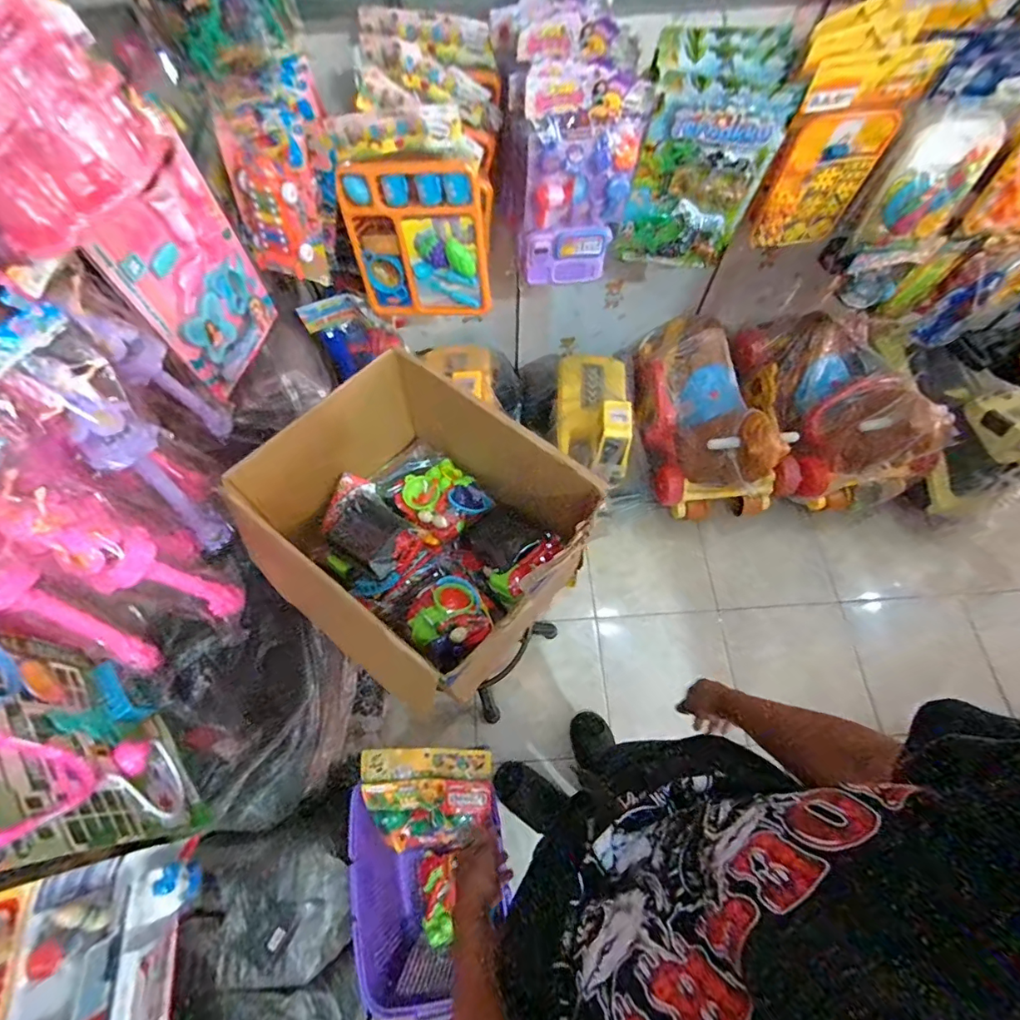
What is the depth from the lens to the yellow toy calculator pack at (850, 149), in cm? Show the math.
Edge pixels: (903, 46), (763, 250)
Physical size parallel to the image plane ≈ 48.0 cm
Size in pixels = √((903 - 763)² + (250 - 46)²) = 247 px
Focal length ≈ 490 px
Distance = focal length · physical size / size in pixels = 490 · 48.0 / 247 = 95.2 cm
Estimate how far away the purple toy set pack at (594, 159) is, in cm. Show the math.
Edge pixels: (589, 63), (581, 283)
Physical size parallel to the image plane ≈ 41.8 cm
Size in pixels = √((589 - 581)² + (283 - 63)²) = 220 px
Distance = focal length · physical size / size in pixels = 490 · 41.8 / 220 = 93.1 cm
